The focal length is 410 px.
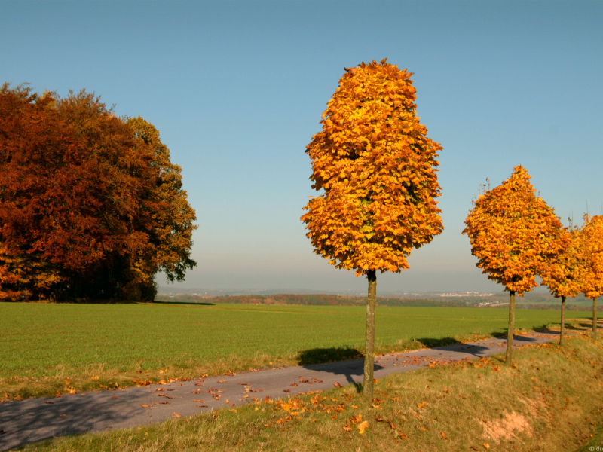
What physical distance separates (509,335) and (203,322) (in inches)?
850

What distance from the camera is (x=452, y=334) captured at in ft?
95.8

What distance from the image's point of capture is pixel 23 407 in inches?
311

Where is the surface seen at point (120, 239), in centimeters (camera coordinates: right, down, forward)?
(-1681, 129, 3756)

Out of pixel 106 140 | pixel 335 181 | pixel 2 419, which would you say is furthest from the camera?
pixel 106 140

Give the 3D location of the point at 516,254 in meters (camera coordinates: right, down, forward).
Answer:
(7.81, 1.03, 14.70)

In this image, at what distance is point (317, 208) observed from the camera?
374 inches

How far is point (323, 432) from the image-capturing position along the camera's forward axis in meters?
7.20

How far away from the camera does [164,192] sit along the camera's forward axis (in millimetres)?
44031

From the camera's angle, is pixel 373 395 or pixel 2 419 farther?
pixel 373 395

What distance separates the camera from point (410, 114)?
9227mm

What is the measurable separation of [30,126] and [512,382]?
36752 mm

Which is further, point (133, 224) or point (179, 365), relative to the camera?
point (133, 224)

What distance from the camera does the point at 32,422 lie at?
698 centimetres

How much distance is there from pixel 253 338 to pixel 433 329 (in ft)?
58.4

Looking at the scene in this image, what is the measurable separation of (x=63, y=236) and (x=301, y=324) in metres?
20.3

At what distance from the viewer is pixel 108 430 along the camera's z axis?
6.73 metres

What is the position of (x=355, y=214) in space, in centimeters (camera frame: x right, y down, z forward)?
(117, -25, 877)

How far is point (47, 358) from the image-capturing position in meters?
13.2

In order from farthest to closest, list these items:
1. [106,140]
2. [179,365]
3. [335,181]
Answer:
[106,140] → [179,365] → [335,181]

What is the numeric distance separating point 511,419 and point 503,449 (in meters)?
1.73

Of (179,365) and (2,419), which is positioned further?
(179,365)

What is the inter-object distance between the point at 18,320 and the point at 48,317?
253 centimetres
